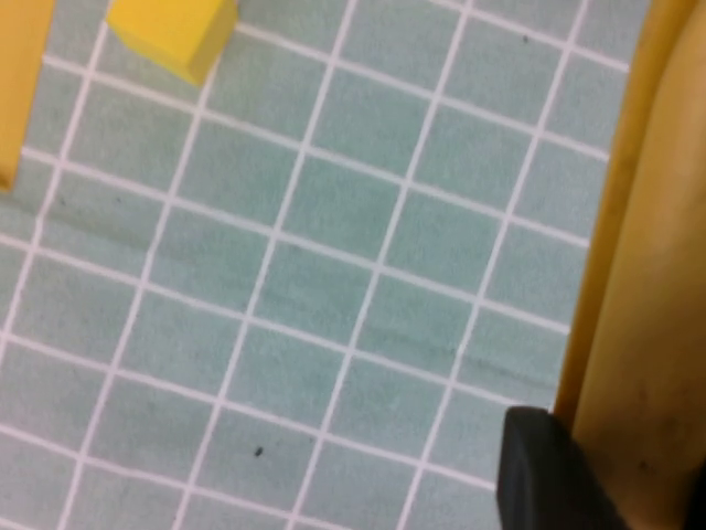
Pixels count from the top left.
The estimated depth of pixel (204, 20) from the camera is 10.1 inches.
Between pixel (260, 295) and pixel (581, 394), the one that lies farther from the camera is pixel (260, 295).
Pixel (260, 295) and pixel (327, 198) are 2.1 inches apart.
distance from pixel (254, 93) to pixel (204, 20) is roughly 1.7 inches
